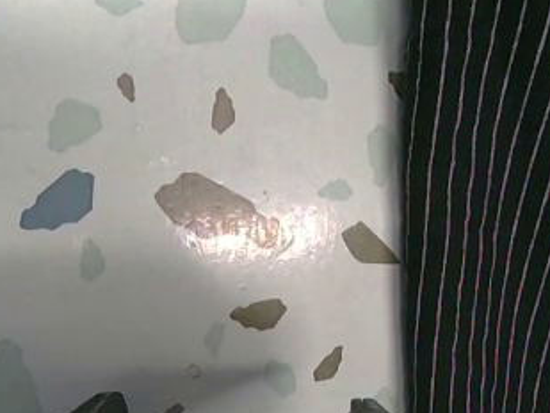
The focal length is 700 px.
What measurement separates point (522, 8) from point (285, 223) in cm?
7.3

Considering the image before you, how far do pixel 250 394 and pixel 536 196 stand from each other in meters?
0.09

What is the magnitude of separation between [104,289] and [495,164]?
9.8 centimetres

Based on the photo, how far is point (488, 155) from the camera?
0.561 feet

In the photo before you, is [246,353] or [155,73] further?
[246,353]

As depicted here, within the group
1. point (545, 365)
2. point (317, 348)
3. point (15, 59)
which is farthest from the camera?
point (545, 365)

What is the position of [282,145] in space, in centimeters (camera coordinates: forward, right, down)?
(15.2, 0.2, -1.3)

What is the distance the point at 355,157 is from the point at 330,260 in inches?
0.96

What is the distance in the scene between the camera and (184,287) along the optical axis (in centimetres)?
14.9

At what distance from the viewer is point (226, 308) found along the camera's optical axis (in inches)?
6.10

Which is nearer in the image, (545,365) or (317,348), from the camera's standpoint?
(317,348)

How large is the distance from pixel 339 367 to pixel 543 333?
2.49 inches

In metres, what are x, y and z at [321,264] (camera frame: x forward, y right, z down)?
(0.163, 0.011, 0.014)

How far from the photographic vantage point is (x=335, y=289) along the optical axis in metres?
0.17

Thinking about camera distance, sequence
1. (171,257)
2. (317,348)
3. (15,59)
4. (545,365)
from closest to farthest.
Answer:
(15,59) < (171,257) < (317,348) < (545,365)

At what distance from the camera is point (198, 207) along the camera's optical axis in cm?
14.7

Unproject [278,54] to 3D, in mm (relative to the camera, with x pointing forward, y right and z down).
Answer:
(147, 1, -31)

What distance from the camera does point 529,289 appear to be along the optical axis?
0.19 m

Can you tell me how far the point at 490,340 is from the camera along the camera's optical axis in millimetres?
185

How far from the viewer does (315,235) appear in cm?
16.0

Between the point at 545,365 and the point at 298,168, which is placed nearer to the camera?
the point at 298,168

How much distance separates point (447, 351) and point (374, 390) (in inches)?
0.86

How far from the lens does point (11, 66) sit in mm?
126
